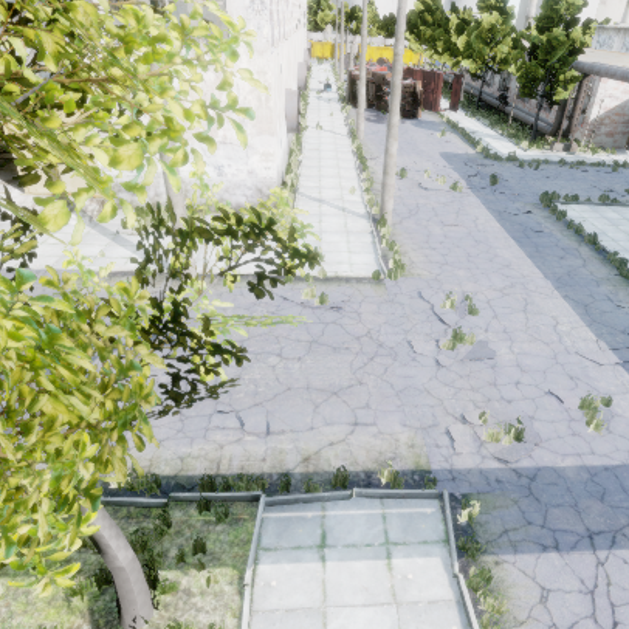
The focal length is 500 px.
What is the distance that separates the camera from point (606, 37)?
3050 inches

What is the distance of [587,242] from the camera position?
19.1 meters

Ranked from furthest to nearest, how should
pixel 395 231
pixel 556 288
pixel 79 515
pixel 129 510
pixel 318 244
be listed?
pixel 395 231 → pixel 318 244 → pixel 556 288 → pixel 129 510 → pixel 79 515

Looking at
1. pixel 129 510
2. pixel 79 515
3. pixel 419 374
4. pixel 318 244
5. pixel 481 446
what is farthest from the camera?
pixel 318 244

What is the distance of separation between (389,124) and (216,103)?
16665 mm

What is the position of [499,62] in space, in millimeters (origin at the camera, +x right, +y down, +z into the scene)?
(16808, -22103, 45966)

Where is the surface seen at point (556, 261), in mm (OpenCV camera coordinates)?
(8898, -1917, 17531)

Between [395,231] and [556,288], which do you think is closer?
[556,288]

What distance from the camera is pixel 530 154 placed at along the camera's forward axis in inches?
1329

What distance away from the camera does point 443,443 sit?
30.4ft

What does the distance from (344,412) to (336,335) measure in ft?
10.2

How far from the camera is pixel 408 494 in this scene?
26.4 feet

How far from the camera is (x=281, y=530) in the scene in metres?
7.62

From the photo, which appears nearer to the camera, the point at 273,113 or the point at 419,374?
the point at 419,374

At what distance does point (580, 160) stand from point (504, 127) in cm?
987

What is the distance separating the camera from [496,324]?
44.1ft

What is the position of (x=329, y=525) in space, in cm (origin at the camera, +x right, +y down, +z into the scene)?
(25, 344, 766)

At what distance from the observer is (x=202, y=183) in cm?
524

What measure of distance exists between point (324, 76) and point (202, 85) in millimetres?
56408

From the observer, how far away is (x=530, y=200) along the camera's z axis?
79.3 ft

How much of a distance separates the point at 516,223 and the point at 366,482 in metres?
16.3

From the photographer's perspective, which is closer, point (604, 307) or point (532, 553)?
point (532, 553)

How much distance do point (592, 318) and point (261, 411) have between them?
1011 centimetres
